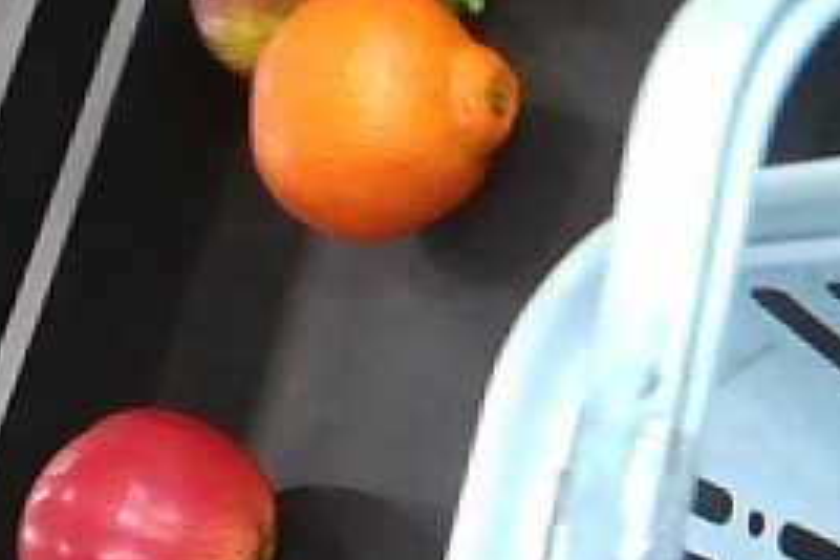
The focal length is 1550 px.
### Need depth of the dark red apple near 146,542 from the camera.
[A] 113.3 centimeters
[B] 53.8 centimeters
[B]

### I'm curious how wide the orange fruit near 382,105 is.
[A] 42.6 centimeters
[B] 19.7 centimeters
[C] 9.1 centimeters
[C]

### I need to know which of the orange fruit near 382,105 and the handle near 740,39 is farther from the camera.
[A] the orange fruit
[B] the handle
[A]

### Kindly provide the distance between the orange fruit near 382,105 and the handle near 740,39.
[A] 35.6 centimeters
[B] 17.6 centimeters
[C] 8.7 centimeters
[A]

